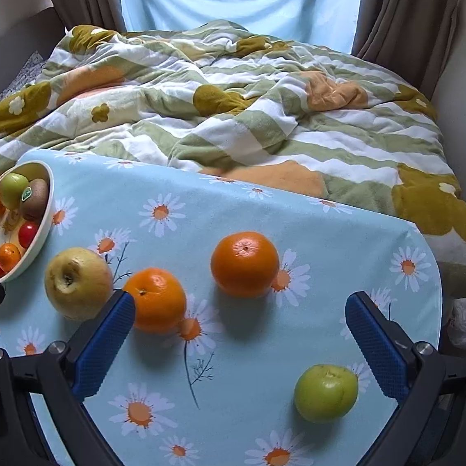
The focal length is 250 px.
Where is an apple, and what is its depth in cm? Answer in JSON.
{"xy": [327, 390], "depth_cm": 14.8}
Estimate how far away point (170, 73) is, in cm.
70.9
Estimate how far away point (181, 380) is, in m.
0.19
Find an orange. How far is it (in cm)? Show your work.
Position in the image: (245, 258)
Edges: (210, 264), (278, 264)
Size in pixels = 278 − 210 = 68 px
Real size ≈ 5.7 cm
Distance = focal length × real size ÷ size in pixels = 250 × 5.7 ÷ 68 = 21.0 cm
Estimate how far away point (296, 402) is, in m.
0.16
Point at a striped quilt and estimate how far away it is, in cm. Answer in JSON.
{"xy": [220, 95], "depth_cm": 60.3}
